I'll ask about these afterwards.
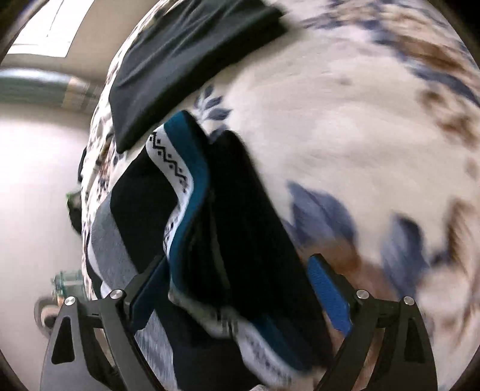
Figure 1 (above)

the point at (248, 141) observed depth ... 127 millimeters.
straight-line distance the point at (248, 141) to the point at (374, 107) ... 88 millimeters.
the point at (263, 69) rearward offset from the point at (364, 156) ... 42 millimeters.
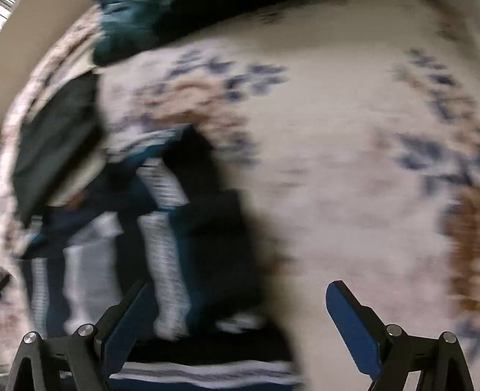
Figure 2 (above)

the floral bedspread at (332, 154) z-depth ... 198 millimeters.
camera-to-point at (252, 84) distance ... 243 millimeters.
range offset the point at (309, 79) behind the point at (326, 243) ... 49 millimeters.
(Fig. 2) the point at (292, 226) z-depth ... 191 millimeters.
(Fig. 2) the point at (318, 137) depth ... 205 millimeters.
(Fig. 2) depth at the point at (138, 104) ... 308 millimeters.
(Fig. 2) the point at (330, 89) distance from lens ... 219 millimeters.
